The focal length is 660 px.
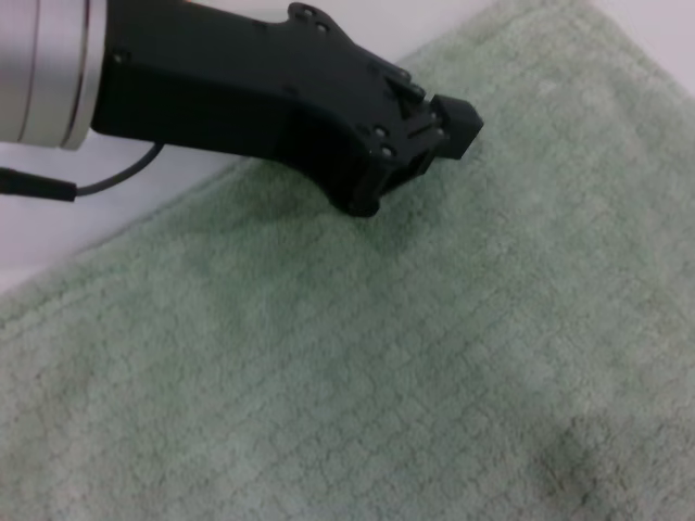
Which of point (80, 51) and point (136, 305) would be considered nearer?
point (80, 51)

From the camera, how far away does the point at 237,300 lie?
0.806 feet

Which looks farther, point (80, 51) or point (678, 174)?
point (678, 174)

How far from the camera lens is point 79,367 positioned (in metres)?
0.231

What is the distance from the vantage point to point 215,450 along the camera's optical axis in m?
0.223

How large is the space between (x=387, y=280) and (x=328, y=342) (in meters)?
0.033

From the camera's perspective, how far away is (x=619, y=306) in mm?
249

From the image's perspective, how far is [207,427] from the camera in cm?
22.6

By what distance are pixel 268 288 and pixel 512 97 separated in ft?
0.451

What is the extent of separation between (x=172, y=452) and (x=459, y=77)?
19.6 centimetres

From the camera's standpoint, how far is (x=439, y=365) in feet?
0.779

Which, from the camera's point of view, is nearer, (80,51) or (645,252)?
(80,51)

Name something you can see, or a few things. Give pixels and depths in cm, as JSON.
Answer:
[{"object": "towel", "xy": [380, 380], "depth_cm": 23.5}]

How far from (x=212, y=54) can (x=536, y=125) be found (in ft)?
0.498

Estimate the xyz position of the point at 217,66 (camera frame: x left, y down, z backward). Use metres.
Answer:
(0.039, -0.056, -0.189)

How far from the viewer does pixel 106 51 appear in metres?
0.170

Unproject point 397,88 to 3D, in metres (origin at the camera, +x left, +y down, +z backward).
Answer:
(-0.016, -0.064, -0.241)

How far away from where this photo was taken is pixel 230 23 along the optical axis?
201 millimetres
